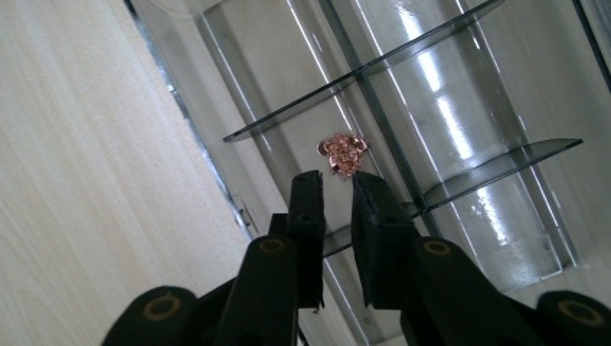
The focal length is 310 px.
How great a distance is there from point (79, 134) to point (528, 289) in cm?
22.9

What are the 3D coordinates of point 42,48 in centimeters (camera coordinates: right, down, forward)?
(-12.9, -6.1, 15.3)

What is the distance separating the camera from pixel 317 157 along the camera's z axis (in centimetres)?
14.6

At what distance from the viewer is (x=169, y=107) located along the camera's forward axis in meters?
0.151

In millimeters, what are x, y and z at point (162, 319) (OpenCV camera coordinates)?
(-24, 25, 53)

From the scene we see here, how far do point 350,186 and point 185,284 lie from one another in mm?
99

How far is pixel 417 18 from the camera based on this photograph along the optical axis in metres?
0.133

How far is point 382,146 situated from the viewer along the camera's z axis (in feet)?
0.464

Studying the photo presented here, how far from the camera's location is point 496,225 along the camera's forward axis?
141 millimetres

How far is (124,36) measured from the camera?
149 millimetres

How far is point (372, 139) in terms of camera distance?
0.465 ft

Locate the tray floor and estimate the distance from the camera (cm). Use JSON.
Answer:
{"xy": [461, 87], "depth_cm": 13.5}

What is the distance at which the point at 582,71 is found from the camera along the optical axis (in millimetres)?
129

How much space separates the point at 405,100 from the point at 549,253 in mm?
95
